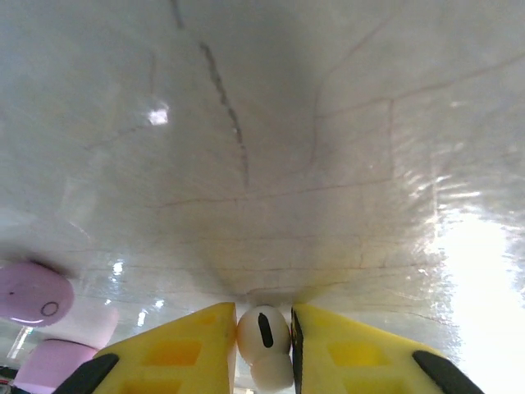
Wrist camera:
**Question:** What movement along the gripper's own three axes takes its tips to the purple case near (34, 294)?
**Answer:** left 2.4 in, up 0.5 in and back 0.1 in

